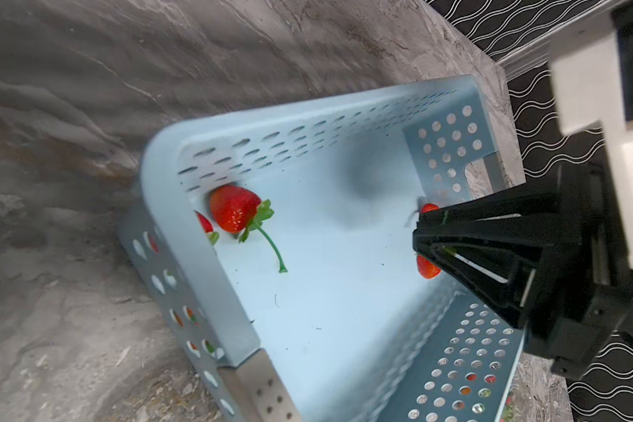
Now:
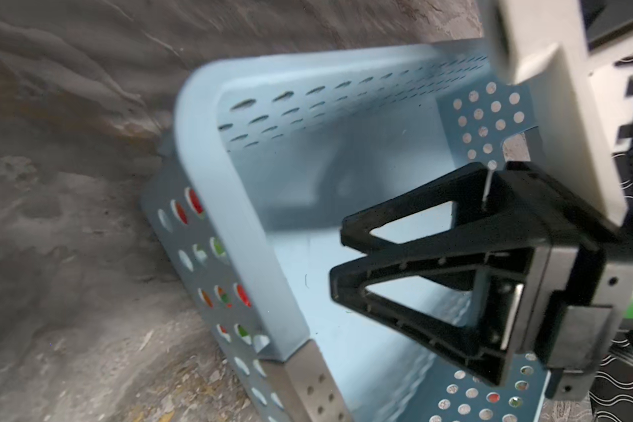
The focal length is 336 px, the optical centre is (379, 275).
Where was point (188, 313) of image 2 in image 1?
[163, 331]
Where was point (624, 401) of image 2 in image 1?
[604, 410]
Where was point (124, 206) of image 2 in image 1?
[104, 236]
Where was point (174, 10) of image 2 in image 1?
[153, 62]
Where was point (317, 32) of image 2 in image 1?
[286, 74]
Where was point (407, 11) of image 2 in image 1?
[374, 51]
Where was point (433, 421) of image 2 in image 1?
out of view
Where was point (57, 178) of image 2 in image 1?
[43, 213]
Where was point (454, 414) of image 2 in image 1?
out of view
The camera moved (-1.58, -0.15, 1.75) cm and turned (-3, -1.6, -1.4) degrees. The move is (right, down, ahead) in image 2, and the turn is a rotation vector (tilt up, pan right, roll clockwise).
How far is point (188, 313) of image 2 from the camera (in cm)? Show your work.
Match in image 1: (163, 331)
Lens distortion: small
Without the rotation = (163, 331) rotated by (3, 1.6, 1.4) degrees = (176, 307)
Shift in x = 176 - 188 = -12 px
Pixels from centre = 176 - 379 = -203 px
Depth = (focal length · move right - pixels from centre · move ahead) / shift = (336 · (-1.58) - (-203) · 1.75) / (-12) = (-530.88 - (-355.25)) / (-12) = -175.63 / (-12) = 14.6 cm
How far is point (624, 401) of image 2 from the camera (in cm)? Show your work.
Match in image 1: (604, 410)
Lens distortion: small, but non-square pixels can throw off triangulation
Estimated depth ≈ 70.1 cm
